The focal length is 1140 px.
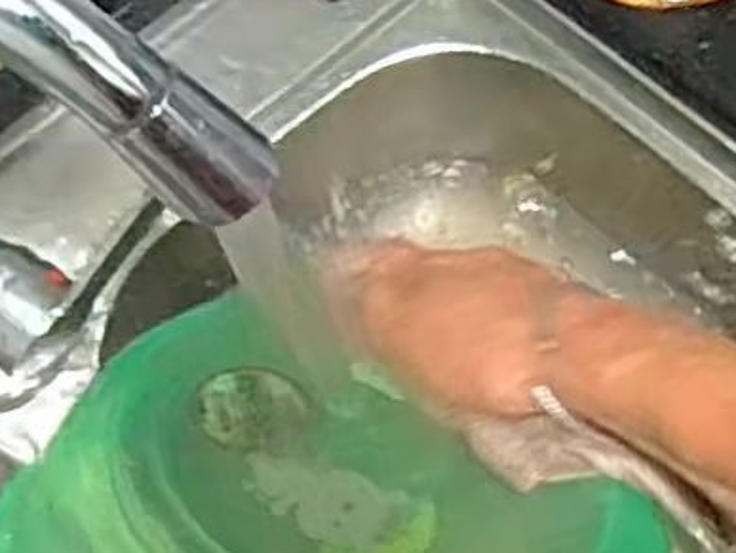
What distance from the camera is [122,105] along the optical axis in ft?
0.912

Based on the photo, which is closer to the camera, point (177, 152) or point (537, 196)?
point (177, 152)

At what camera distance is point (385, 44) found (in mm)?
622

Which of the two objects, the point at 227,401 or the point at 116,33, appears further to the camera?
the point at 227,401

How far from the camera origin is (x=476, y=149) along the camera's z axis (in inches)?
28.38

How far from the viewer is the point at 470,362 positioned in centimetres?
43.1

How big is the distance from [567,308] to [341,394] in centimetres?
9.4

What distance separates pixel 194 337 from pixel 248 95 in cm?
17.7

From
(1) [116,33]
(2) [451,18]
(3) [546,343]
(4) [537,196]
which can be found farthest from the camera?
(4) [537,196]

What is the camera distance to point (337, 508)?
39.7 cm

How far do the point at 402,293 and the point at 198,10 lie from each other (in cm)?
25.7

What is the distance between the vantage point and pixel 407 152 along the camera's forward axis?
2.351 feet

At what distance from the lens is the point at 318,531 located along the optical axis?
0.392 meters

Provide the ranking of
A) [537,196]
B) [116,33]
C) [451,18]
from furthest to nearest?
[537,196]
[451,18]
[116,33]

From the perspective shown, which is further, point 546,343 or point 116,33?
point 546,343

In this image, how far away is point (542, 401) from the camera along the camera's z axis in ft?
1.371

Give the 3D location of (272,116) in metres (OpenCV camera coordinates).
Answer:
(-0.051, -0.086, 0.601)

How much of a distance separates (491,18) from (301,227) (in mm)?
169

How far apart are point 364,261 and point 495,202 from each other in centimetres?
24.7

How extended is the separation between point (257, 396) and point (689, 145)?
28.0 cm

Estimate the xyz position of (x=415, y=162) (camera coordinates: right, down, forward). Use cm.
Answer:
(3.0, -7.3, 71.7)

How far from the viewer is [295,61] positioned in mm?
617

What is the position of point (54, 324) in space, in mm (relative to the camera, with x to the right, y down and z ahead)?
(-135, 19, 501)
